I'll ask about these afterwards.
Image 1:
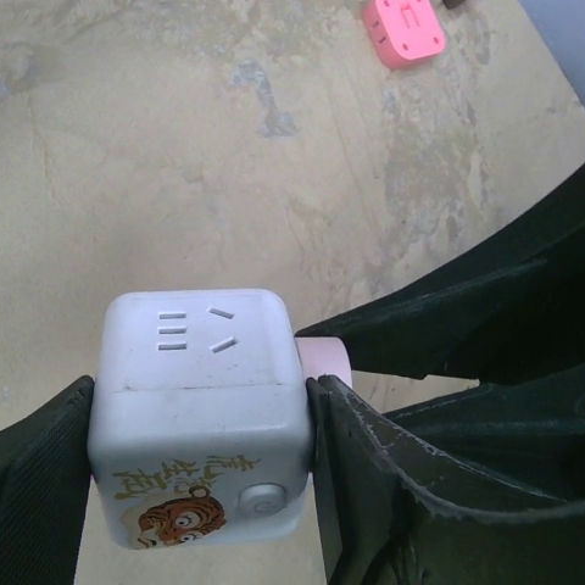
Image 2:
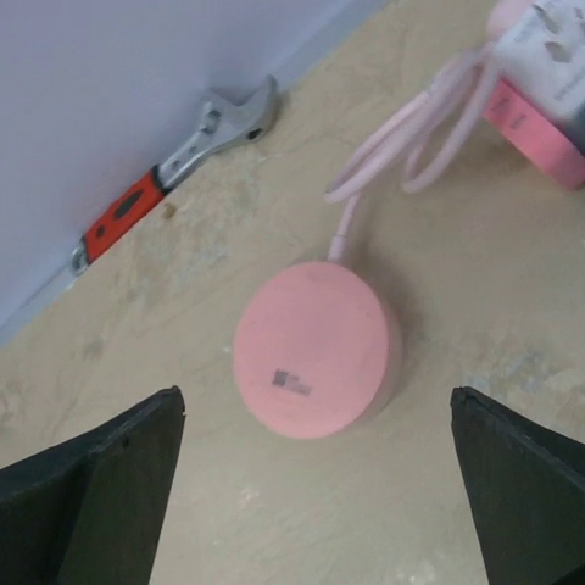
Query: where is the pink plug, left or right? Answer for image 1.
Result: Right.
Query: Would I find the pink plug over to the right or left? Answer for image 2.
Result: Right.
